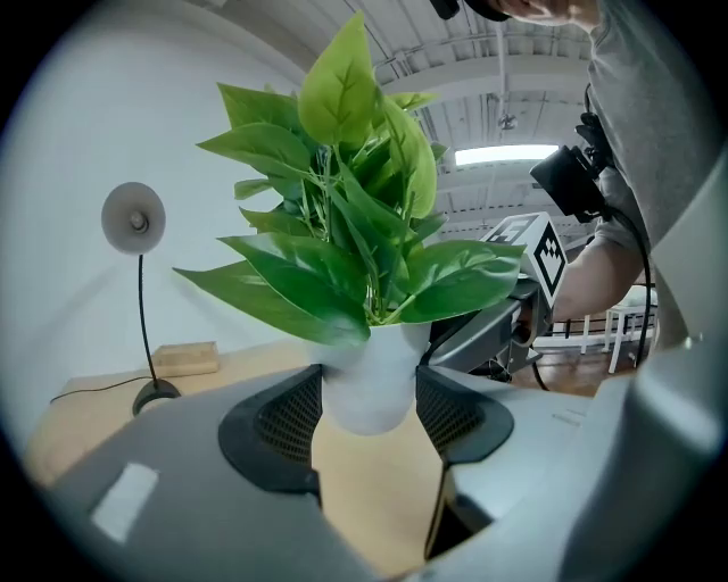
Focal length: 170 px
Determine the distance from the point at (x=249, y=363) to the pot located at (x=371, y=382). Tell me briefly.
The 3D distance between the point at (x=249, y=363) and the pot located at (x=371, y=382) comes to 640mm.
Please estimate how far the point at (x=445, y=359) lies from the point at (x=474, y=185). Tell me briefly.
The 3D distance between the point at (x=445, y=359) and the point at (x=474, y=185) comes to 3237mm.
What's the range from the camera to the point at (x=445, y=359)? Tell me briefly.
The point at (x=445, y=359) appears at a camera distance of 98mm.
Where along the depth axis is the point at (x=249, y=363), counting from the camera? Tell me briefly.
The camera sees the point at (x=249, y=363) at a depth of 516mm.
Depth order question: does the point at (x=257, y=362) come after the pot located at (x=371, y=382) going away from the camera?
Yep
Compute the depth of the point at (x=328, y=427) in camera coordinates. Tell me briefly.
The point at (x=328, y=427) has a depth from the camera of 274mm.
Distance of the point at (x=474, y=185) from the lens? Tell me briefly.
Relative to the camera, the point at (x=474, y=185) sits at a depth of 2268mm.
